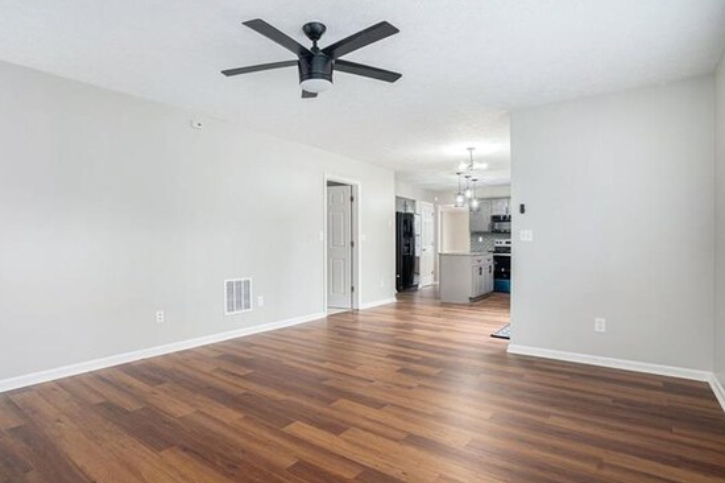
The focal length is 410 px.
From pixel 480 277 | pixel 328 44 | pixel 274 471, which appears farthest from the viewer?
pixel 480 277

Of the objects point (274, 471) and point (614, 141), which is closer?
point (274, 471)

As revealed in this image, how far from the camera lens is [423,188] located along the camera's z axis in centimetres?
1038

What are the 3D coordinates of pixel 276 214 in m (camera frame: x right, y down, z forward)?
(-1.14, -0.35, 5.32)

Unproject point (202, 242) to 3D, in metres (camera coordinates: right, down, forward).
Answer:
(-1.75, 0.01, 4.38)

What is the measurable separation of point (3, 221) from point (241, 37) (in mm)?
2263

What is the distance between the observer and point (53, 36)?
2.62 meters

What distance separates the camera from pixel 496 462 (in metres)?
2.12

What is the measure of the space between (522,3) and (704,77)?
216 cm

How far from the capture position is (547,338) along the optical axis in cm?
413

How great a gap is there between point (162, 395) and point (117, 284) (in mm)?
1288

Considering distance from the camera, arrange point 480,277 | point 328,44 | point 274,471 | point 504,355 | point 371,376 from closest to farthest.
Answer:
point 274,471 < point 328,44 < point 371,376 < point 504,355 < point 480,277

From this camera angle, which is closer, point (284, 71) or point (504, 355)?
point (284, 71)

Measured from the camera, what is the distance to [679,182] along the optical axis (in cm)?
356

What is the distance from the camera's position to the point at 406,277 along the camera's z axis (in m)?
9.23

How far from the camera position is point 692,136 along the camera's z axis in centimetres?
351

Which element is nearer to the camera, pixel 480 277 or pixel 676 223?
pixel 676 223

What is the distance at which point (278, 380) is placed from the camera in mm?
3299

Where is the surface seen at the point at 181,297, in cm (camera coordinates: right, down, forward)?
(-189, 58, 418)

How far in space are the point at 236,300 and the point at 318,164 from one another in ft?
7.67

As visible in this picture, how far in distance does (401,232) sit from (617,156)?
17.5 feet

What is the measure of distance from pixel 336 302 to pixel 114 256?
3.95m

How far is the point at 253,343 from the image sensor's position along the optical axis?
447 cm
